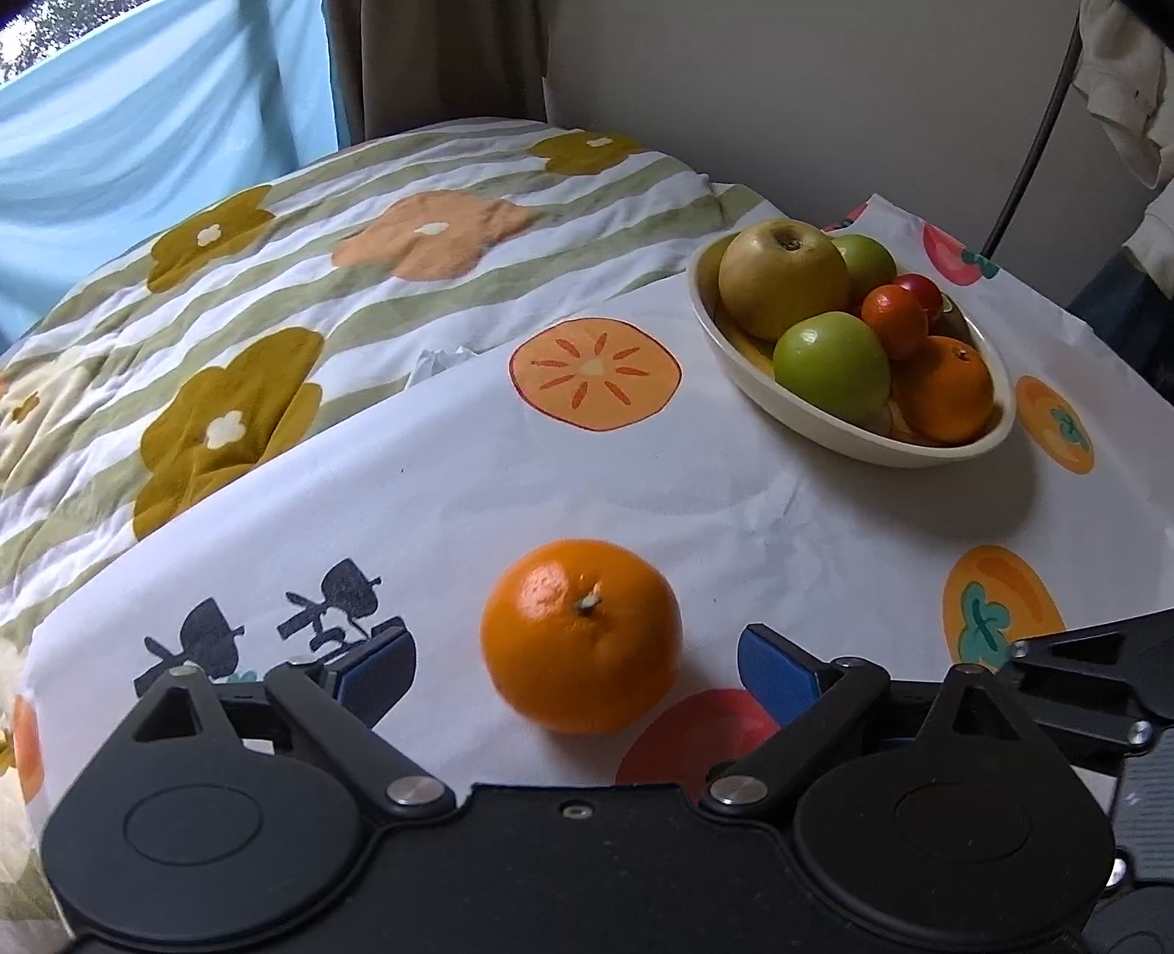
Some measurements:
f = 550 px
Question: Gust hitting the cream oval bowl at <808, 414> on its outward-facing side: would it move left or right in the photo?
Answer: left

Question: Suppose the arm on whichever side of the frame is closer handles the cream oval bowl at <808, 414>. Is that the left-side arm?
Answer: no

